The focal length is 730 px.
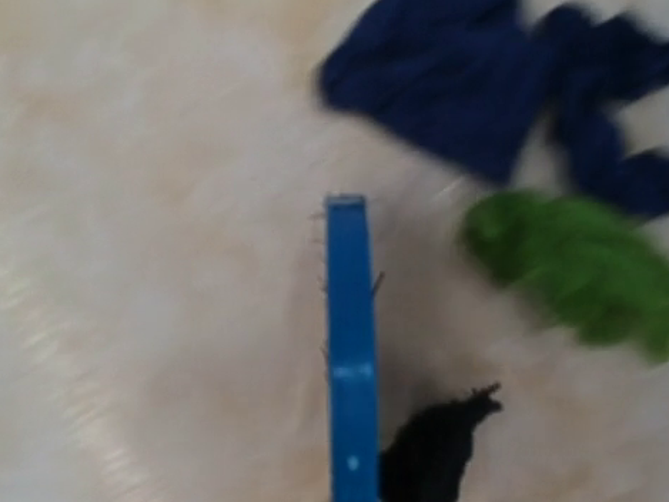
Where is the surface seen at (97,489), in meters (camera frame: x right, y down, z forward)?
(-0.070, 0.070, 0.201)

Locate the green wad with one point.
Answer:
(579,268)

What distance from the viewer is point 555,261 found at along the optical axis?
0.196 meters

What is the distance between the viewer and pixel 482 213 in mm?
193

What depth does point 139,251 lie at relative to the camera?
0.200m

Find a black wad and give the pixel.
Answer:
[428,462]

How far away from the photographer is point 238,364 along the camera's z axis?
20.3cm

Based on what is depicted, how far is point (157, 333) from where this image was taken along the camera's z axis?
201mm

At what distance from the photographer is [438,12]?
0.194m

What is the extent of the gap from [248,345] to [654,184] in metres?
0.125

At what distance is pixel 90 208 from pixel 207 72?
50 mm

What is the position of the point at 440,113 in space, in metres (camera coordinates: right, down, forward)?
(0.029, -0.038, 0.198)

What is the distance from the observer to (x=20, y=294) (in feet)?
0.650

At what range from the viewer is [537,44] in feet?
0.629

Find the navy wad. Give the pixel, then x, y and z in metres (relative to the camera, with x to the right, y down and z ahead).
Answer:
(465, 63), at (0.036, -0.051, 0.195)

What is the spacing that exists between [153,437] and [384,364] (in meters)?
0.070

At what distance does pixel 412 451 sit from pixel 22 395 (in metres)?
0.113
